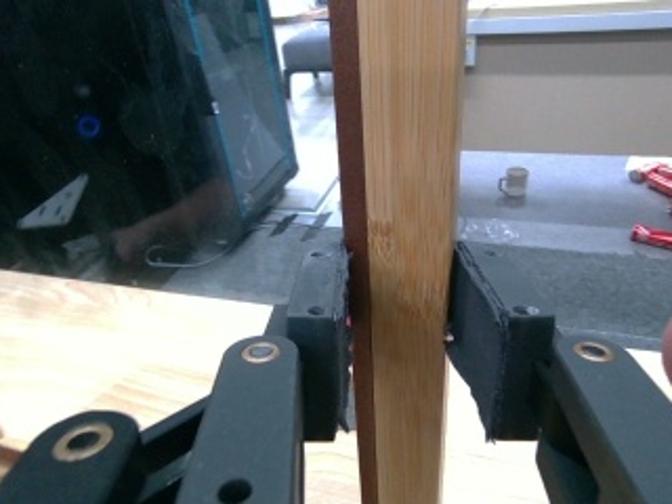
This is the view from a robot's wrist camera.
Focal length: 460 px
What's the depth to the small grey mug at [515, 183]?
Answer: 1854 mm
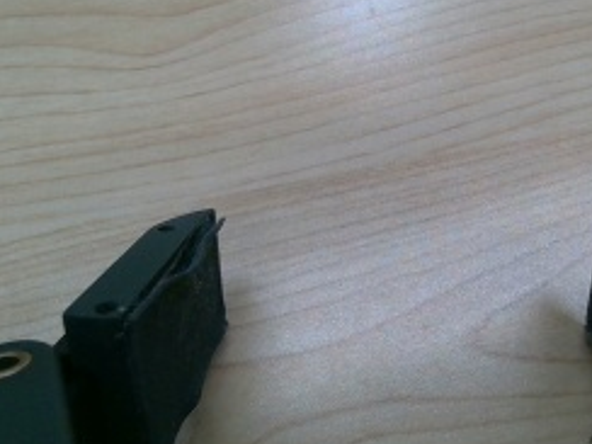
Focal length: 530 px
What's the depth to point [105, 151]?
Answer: 134 mm
